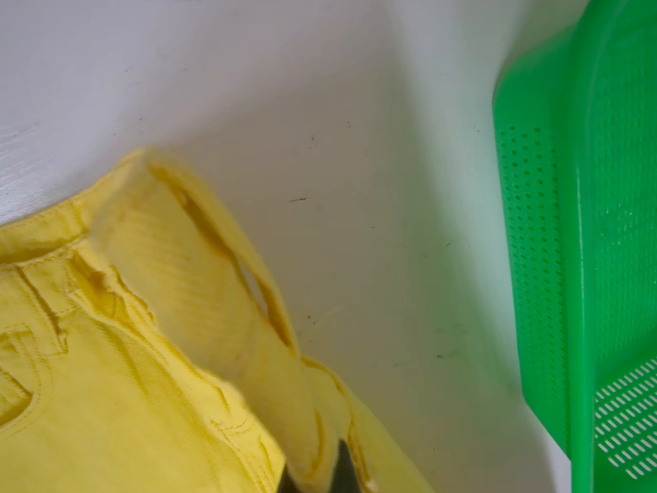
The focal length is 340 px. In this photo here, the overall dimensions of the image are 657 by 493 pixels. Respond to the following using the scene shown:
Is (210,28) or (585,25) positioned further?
(210,28)

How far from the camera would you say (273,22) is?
0.200 metres

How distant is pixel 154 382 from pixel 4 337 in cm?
8.3

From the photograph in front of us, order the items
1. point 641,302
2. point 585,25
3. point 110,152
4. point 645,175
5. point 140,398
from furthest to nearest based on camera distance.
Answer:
point 641,302, point 645,175, point 140,398, point 110,152, point 585,25

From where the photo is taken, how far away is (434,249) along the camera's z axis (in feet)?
0.891

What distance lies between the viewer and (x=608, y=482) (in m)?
0.286

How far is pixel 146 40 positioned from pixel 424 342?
27.4cm

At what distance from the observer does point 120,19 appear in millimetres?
178

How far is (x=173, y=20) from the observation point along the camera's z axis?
185 millimetres

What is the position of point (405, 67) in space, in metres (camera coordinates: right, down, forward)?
(0.050, -0.107, 0.230)

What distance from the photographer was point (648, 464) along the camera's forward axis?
0.968 ft

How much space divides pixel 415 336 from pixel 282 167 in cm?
17.0

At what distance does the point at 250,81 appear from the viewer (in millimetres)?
203

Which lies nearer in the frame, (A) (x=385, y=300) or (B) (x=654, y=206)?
(A) (x=385, y=300)

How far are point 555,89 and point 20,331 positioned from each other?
12.45 inches

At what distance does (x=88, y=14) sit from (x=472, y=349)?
0.346 meters

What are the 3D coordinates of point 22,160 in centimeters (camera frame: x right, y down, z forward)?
(-16.1, -4.2, 17.8)

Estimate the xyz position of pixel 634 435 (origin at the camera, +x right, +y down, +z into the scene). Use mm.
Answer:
(279, 162, 314)

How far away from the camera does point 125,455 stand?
0.717 feet

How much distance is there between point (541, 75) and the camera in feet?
0.674

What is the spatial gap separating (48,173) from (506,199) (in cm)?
30.0

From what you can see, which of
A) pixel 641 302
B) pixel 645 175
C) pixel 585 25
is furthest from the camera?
pixel 641 302

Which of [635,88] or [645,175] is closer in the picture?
[635,88]
